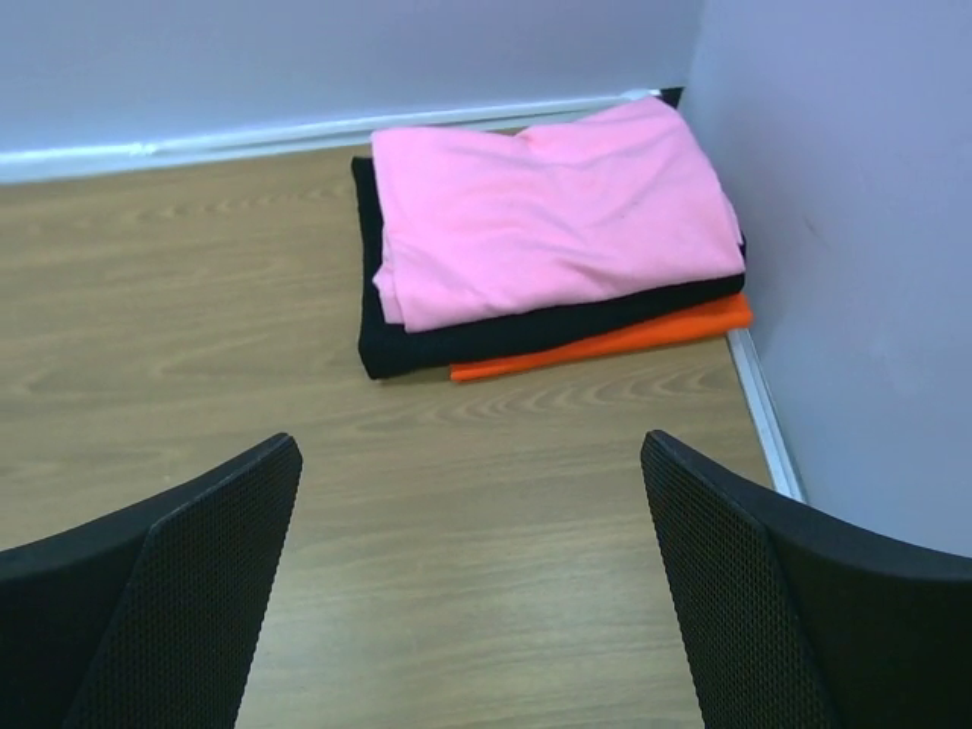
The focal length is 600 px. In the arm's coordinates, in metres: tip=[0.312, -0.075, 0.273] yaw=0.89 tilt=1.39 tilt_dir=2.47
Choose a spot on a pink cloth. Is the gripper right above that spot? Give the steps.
Pink cloth: at (602, 205)
Going straight down, the gripper lands at: (500, 607)
Gap right in the image ≈ 0.080 m
Gap up in the image ≈ 0.260 m
Image right, in the arm's axes = (cos(yaw), sin(yaw)) = (cos(0.89), sin(0.89)) = (0.629, 0.777)
Image up, in the arm's axes = (-sin(yaw), cos(yaw)) = (-0.777, 0.629)
Move = gap right × image right + gap up × image up = 0.080 × (0.629, 0.777) + 0.260 × (-0.777, 0.629) = (-0.152, 0.226) m
Target = tip + move = (0.312, -0.075) + (-0.152, 0.226) = (0.160, 0.151) m
Distance to move = √((-0.152)² + 0.226²) = 0.272 m
Lined up (within 0.02 m)? 0.272 ≥ 0.02, so no
